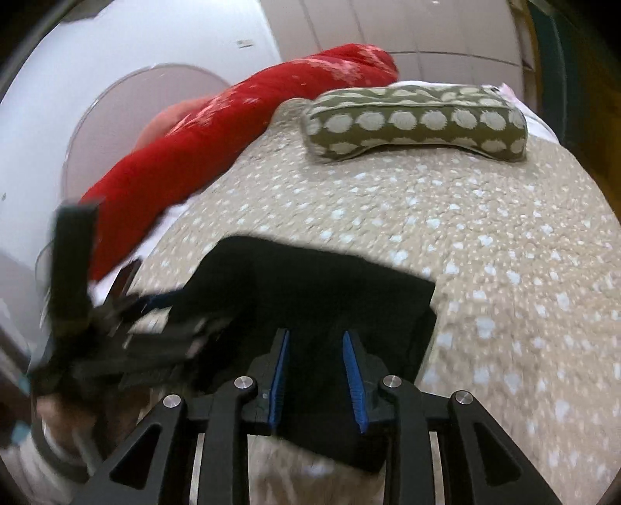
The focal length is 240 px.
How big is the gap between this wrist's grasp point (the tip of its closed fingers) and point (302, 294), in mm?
36

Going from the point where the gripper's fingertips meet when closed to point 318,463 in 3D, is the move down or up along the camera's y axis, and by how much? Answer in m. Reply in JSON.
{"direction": "down", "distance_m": 0.086}

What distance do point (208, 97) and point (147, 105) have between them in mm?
478

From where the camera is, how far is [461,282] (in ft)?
0.563

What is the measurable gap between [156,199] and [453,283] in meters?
0.556

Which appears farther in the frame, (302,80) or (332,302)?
(302,80)

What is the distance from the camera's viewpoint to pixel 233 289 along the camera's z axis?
0.560 ft

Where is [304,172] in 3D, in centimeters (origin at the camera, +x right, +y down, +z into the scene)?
(-1.4, -17.8, 38.7)

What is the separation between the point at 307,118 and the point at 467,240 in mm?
310

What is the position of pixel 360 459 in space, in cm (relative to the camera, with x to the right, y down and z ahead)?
(2.9, 11.2, 11.3)

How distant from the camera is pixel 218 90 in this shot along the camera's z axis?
49.05 inches

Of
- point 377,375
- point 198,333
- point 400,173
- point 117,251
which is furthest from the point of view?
point 117,251

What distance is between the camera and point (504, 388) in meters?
0.109

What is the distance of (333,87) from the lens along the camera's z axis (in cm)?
60.1

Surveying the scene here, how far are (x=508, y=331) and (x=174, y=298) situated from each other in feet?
0.929

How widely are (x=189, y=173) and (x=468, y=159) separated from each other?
55.0cm

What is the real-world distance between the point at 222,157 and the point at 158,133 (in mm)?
570

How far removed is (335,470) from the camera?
0.116 metres

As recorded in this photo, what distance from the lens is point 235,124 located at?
0.463 metres

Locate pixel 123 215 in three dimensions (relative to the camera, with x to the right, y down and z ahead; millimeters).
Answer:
(-395, -127, 374)

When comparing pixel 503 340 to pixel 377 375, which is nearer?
pixel 377 375

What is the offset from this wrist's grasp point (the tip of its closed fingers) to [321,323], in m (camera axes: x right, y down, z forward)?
(0.005, -0.007, 0.019)

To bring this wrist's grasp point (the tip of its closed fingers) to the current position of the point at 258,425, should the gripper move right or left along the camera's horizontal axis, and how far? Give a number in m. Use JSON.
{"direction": "left", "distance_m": 0.018}

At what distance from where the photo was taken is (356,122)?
30.9cm

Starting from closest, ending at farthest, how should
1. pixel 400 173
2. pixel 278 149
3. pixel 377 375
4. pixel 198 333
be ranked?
1. pixel 377 375
2. pixel 198 333
3. pixel 400 173
4. pixel 278 149

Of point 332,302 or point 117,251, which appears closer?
point 332,302

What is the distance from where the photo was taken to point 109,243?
0.366 m
